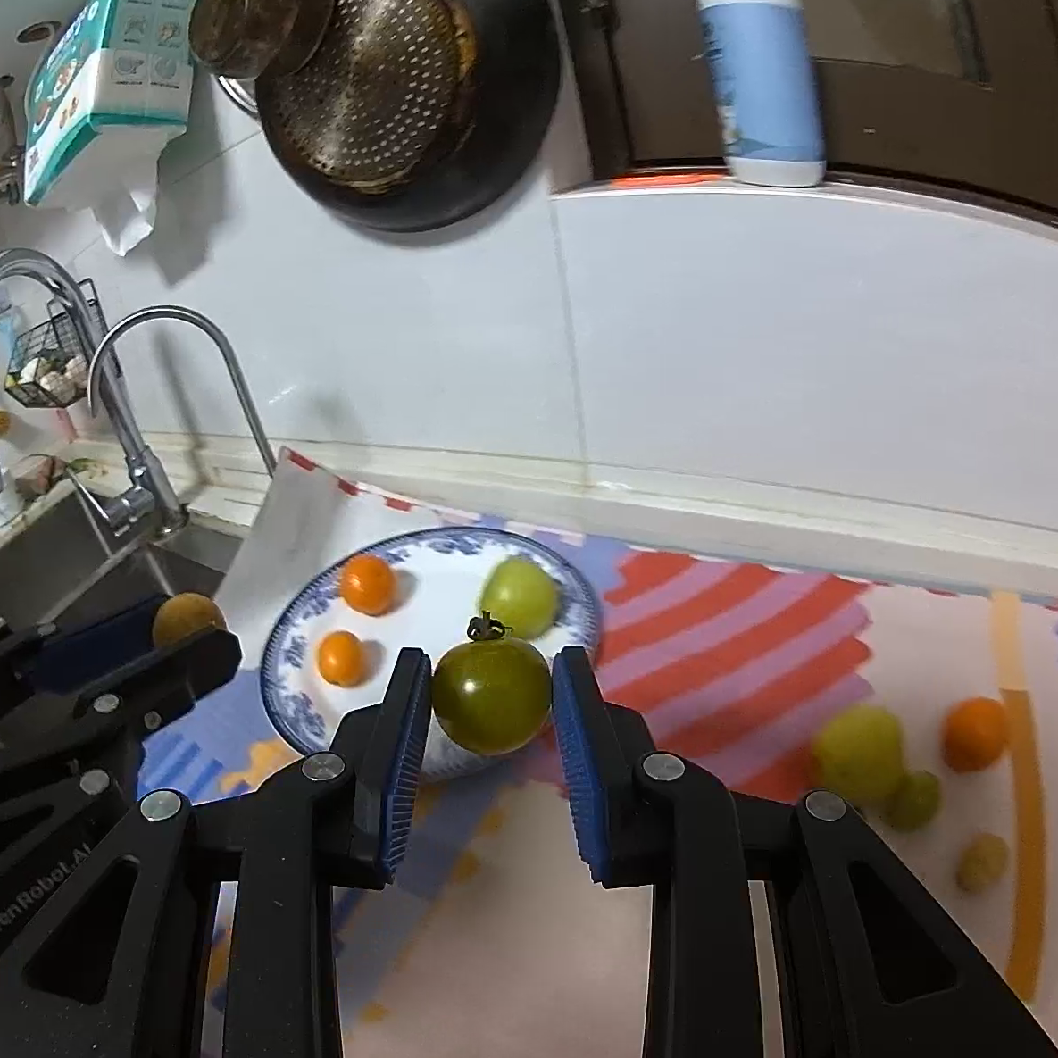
### Which would be the incorrect pick if the instruction was 'take the one on the left in this view', the orange at (366, 584) or the tap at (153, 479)?
the orange

### Which side of the orange at (366, 584), right or left in the camera view, faces away from the small yellow fruit at (182, 616)?
right

### Seen from behind a backlit sign showing this photo, does the small green fruit at (857, 749) appear to the right or left of the small yellow fruit at (182, 616)?
left

### Reading the objects left to right like words in a sentence, does the tap come after or before the small green fruit at (857, 749)?
before

### If the lens is focused on the tap, should I tell the photographer to turn the focus farther or nearer to sharpen the small yellow fruit at (182, 616)?
nearer

